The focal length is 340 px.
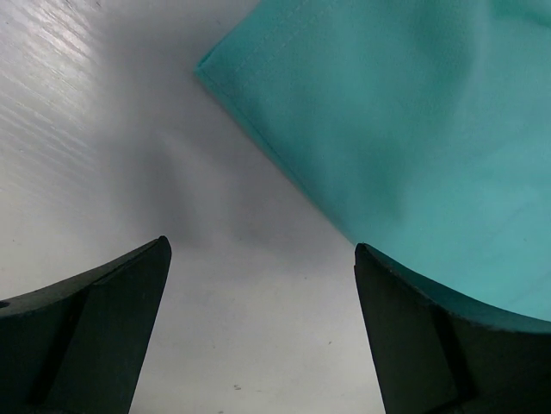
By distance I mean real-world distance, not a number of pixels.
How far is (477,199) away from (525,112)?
0.052 m

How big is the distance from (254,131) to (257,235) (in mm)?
58

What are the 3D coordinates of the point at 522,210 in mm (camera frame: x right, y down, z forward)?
(155, 1, 208)

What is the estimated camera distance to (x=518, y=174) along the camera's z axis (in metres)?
0.190

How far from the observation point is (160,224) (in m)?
0.165

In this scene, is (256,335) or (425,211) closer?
(425,211)

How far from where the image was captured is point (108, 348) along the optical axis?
9.7 cm

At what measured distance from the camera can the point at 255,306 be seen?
0.215 m

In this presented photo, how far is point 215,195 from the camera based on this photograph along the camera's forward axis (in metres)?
0.161

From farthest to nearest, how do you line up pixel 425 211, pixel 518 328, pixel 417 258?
pixel 417 258
pixel 425 211
pixel 518 328

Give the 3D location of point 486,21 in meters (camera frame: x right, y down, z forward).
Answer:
(0.087, -0.076, 0.136)

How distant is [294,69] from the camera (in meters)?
0.133

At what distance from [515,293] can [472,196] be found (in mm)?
128

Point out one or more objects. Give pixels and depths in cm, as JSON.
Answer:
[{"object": "teal-green t-shirt", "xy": [405, 129], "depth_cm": 15.9}]

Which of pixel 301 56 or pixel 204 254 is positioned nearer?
pixel 301 56

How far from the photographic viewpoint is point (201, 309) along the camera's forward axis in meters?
0.206

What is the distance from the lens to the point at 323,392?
0.991ft

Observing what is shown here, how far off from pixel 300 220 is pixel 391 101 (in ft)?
0.239
